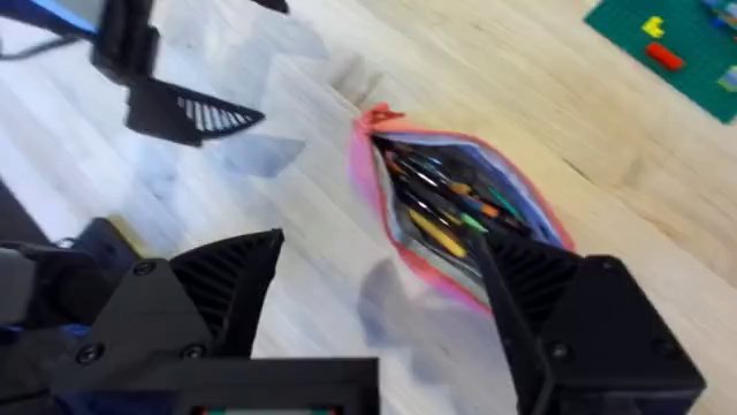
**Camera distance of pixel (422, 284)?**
16.2 in

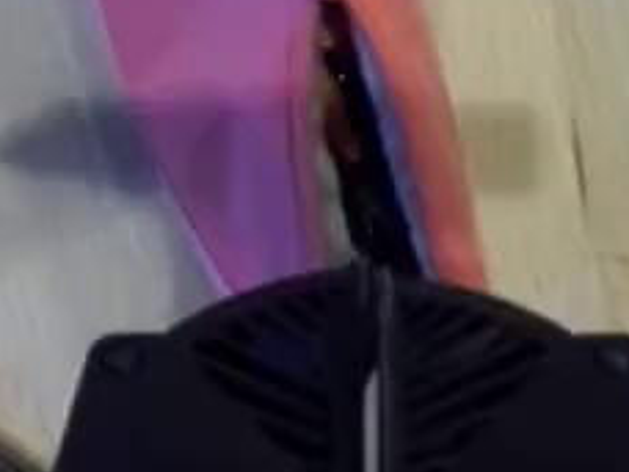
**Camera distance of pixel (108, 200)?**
12.9 in

